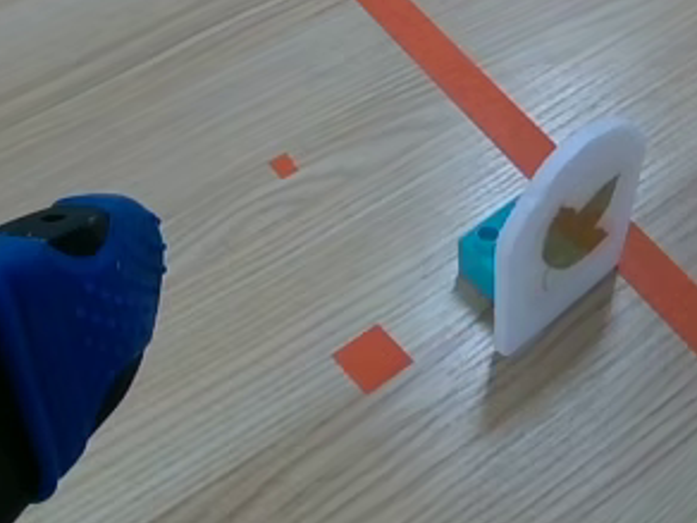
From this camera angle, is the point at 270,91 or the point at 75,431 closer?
the point at 75,431

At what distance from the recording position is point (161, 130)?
0.379m

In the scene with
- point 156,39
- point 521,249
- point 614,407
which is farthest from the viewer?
point 156,39

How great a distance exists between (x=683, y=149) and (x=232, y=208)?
0.175 metres

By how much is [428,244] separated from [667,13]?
6.18 inches

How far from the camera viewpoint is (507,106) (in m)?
0.372

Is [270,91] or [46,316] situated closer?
[46,316]

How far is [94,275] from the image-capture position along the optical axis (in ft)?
0.339

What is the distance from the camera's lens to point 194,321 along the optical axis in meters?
0.336

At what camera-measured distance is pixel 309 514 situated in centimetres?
29.9

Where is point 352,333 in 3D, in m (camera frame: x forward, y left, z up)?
(0.328, -0.002, -0.024)

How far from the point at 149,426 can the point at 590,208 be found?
159mm

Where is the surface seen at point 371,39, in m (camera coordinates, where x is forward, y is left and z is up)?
(0.396, -0.010, 0.094)

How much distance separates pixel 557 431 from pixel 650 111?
0.141 meters

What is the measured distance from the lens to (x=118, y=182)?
14.48 inches

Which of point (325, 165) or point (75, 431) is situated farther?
point (325, 165)

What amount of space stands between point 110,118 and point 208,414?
0.135 metres

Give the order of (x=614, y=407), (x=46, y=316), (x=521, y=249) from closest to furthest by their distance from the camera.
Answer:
(x=46, y=316) < (x=521, y=249) < (x=614, y=407)

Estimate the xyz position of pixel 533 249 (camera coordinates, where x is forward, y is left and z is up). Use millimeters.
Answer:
(284, -57, 4)

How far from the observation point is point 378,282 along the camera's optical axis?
337 mm

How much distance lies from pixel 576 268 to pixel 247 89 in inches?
6.23

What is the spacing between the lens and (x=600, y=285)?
0.329 m

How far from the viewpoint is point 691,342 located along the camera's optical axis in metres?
0.315
